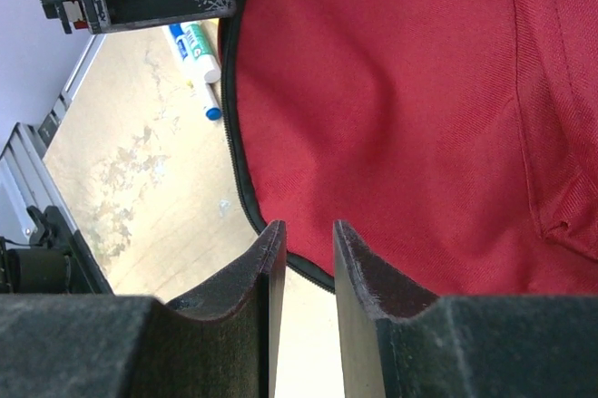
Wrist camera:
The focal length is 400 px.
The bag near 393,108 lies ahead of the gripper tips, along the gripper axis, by 11 centimeters.
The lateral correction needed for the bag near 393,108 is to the right.
